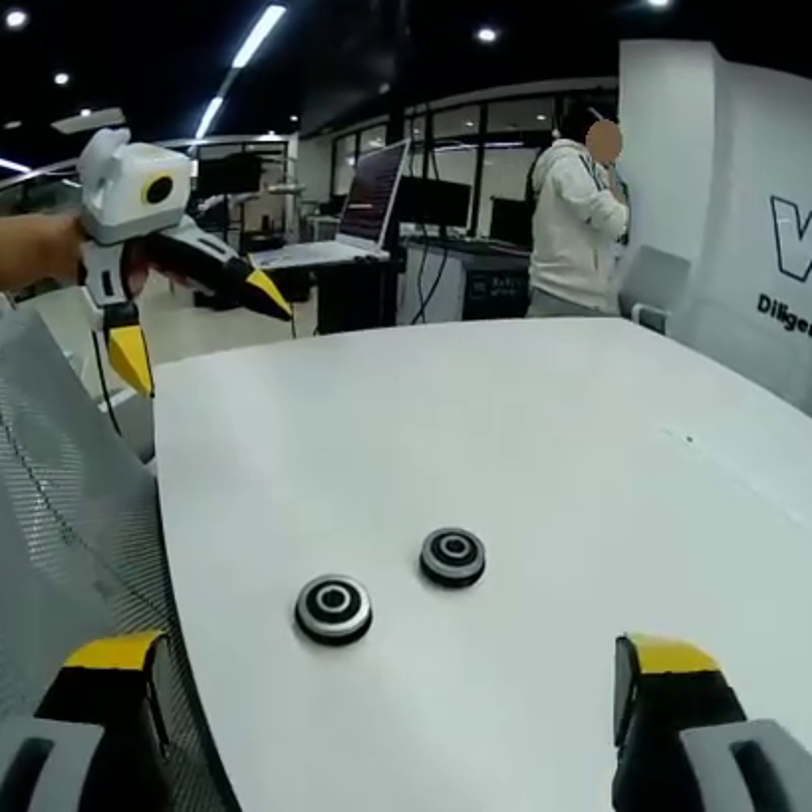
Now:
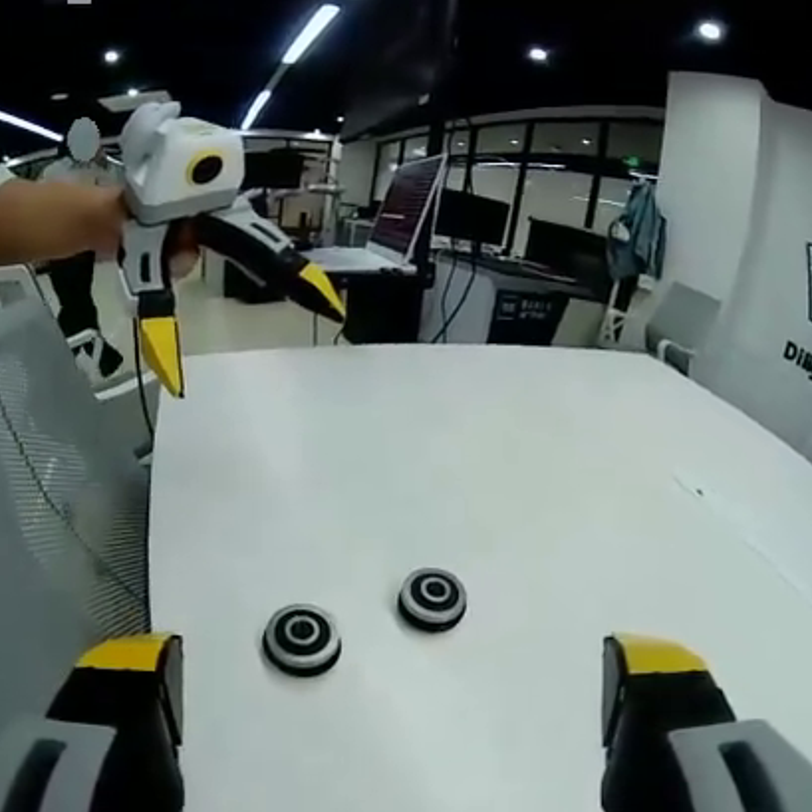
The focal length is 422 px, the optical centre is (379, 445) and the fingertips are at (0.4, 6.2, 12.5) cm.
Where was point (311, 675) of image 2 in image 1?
[344, 642]
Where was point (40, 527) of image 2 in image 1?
[55, 536]
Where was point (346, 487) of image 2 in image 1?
[349, 464]
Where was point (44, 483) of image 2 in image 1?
[49, 495]
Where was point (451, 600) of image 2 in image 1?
[471, 555]
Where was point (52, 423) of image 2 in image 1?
[53, 434]
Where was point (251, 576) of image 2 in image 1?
[271, 557]
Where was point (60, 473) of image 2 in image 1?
[66, 484]
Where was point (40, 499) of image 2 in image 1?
[46, 511]
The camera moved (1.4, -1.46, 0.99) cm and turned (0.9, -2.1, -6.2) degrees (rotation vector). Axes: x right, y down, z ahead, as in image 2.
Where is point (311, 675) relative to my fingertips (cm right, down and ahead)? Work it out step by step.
Match in image 1: (344, 642)
Lens distortion: too large to triangulate
Depth by eye ≈ 20.7 cm
Right of the camera ≈ -3.8 cm
Down from the camera ≈ 12.7 cm
Offset = (right, down, depth) − fingertips = (-3.8, 12.7, 20.7) − (0.4, 6.2, 12.5) = (-4.2, 6.5, 8.2) cm
Between the fingers? no
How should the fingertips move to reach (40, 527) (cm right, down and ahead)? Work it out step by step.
Match in image 1: (55, 536)
Lens distortion: too large to triangulate
Depth by eye ≈ 19.1 cm
Right of the camera ≈ -20.5 cm
Down from the camera ≈ 4.9 cm
Offset = (right, down, depth) − fingertips = (-20.5, 4.9, 19.1) − (0.4, 6.2, 12.5) = (-20.9, -1.3, 6.6) cm
Between the fingers? no
